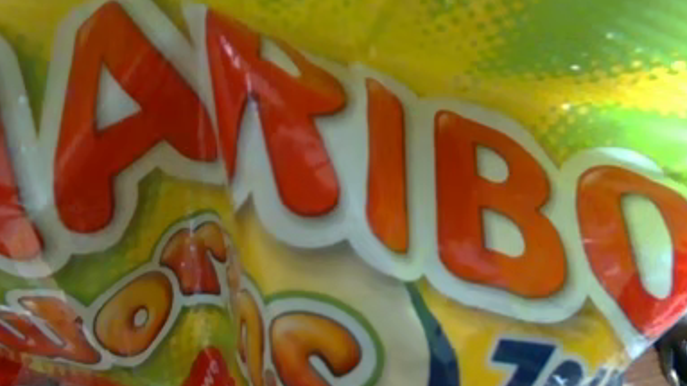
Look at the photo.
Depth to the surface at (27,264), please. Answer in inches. Around 2.6 in.
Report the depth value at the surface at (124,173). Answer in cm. Estimated at 6.7 cm.
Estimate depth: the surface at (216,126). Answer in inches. Roughly 2.6 in.
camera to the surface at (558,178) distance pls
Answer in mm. That's 67 mm.
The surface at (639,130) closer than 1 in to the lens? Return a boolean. false
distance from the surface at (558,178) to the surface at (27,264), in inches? It comes to 2.5 in.
